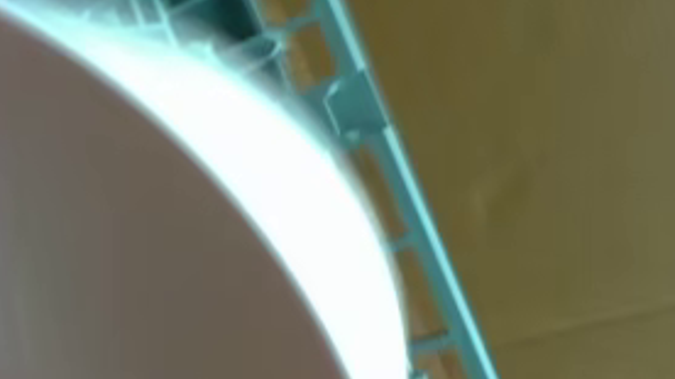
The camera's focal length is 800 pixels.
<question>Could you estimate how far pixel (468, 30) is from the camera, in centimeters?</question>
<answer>50.7 centimeters.</answer>
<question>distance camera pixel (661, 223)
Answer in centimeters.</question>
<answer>Approximately 49.6 centimeters.</answer>
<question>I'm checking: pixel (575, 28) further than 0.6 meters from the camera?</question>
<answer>No.</answer>
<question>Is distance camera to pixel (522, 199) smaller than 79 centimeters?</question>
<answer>Yes.</answer>
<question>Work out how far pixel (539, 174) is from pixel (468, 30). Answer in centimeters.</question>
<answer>Approximately 10.5 centimeters.</answer>
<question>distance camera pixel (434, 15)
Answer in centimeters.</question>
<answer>It's 51.3 centimeters away.</answer>
